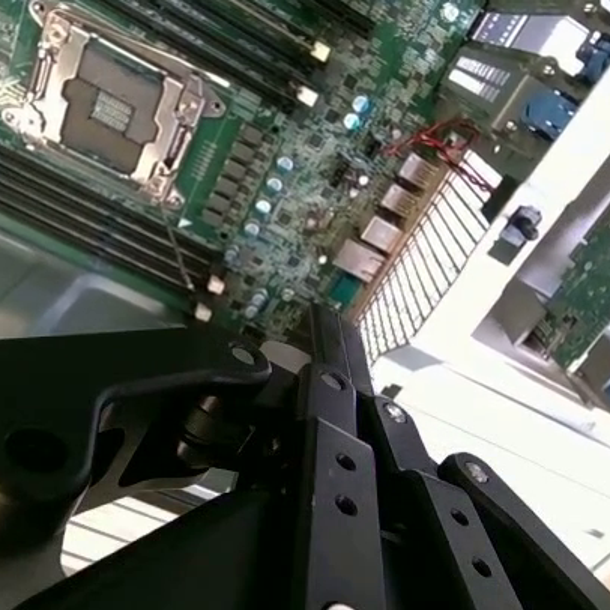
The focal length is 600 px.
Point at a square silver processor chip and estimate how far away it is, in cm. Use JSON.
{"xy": [116, 104], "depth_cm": 30.5}
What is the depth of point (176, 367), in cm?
9.8
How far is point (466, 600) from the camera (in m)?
0.073
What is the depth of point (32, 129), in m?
0.311
